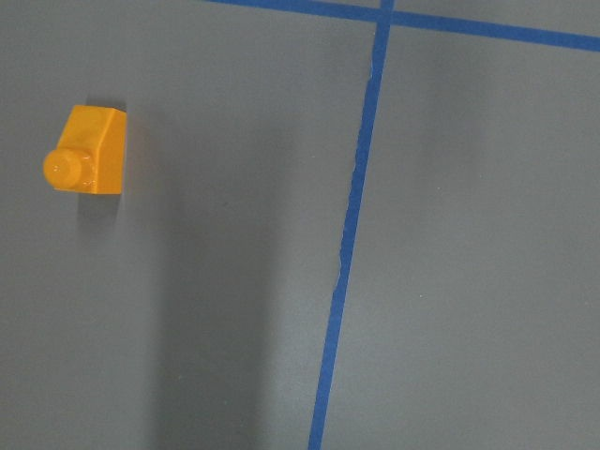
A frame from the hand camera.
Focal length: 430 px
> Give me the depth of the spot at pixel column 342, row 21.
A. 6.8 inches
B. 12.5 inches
B
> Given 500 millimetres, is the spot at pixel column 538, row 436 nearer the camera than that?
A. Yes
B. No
A
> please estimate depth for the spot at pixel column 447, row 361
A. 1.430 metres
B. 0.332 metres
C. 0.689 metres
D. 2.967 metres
B
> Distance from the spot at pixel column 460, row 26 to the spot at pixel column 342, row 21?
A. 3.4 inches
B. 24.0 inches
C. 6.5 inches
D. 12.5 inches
A
